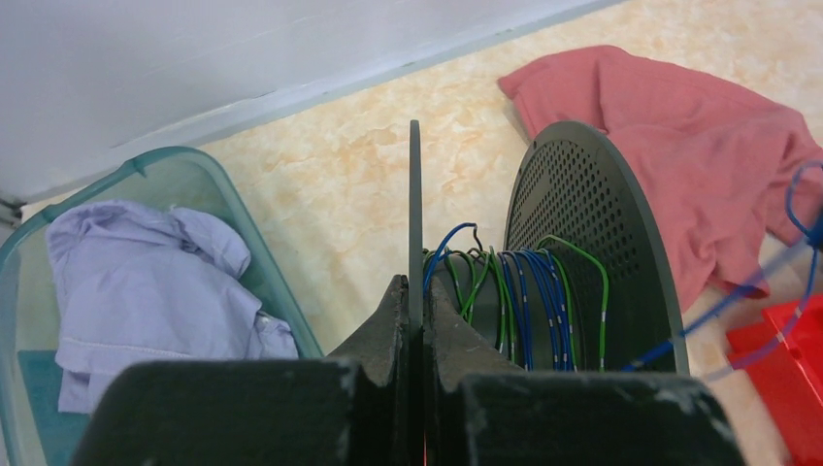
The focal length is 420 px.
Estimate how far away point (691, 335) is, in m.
0.388
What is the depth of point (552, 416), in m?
0.031
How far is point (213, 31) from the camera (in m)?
0.455
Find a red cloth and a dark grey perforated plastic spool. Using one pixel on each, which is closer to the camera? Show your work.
Red cloth: at (715, 146), depth ≈ 40.3 cm
Dark grey perforated plastic spool: at (578, 199), depth ≈ 16.1 cm
Comparison: 16.1 < 40.3
Closer to the camera: dark grey perforated plastic spool
